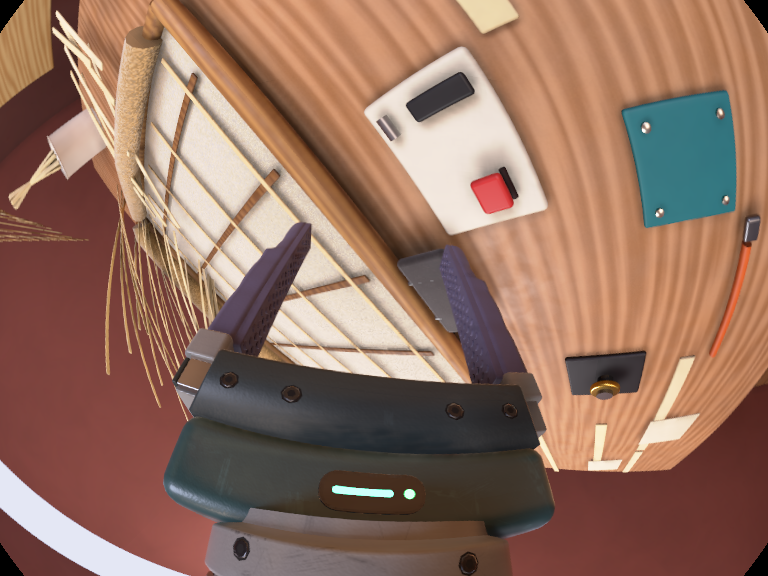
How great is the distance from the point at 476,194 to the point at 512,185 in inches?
1.15

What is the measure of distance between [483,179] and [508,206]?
2.8 cm

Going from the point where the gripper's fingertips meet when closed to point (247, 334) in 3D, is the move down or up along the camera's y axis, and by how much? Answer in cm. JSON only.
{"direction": "down", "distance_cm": 4.1}

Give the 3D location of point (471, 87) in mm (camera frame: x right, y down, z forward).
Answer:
(56, -129, 140)

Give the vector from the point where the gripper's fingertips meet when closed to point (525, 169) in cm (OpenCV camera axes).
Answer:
(10.8, -6.1, 0.7)

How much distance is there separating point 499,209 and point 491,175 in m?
0.028

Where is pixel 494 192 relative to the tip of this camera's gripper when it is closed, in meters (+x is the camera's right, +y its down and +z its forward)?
(0.084, -0.043, 0.016)

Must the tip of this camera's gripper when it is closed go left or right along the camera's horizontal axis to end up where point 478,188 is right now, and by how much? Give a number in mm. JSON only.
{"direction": "right", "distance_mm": 73}

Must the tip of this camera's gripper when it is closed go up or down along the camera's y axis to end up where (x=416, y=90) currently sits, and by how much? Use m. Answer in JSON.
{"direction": "up", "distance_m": 0.116}

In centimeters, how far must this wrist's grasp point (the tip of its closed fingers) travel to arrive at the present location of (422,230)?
12.3

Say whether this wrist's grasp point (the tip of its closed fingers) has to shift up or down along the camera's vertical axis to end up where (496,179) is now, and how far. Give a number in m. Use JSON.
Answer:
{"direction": "up", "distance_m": 0.050}

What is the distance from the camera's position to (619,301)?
21.6 centimetres

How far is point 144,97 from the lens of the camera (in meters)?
0.225

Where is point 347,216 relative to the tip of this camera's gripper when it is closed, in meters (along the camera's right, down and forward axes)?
(-0.031, -0.043, 0.094)

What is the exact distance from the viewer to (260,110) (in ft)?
0.655

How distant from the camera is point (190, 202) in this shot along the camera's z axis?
41.5 cm

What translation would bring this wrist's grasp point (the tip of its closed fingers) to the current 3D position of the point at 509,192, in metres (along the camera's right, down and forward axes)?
(0.095, -0.044, 0.014)

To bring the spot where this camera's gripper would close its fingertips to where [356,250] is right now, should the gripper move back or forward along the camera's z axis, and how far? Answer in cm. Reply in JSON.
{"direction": "forward", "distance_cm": 11.7}

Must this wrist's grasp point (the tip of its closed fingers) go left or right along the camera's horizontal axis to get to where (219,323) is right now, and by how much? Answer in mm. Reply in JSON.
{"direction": "left", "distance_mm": 50}

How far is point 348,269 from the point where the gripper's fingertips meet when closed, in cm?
19.2
